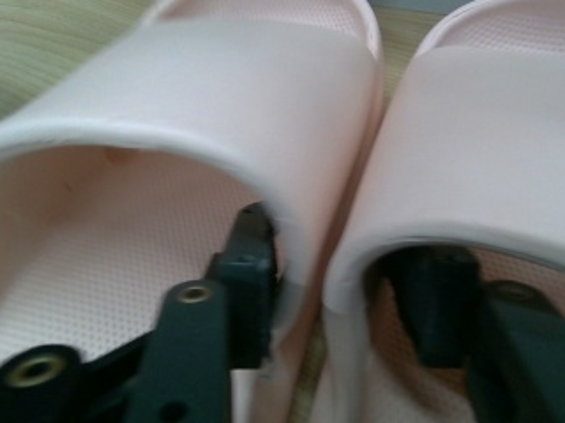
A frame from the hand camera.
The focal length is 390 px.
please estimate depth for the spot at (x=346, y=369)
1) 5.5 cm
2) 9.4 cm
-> 2
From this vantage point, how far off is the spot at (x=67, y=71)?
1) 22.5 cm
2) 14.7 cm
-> 1
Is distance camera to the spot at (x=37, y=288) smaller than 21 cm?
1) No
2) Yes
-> 2
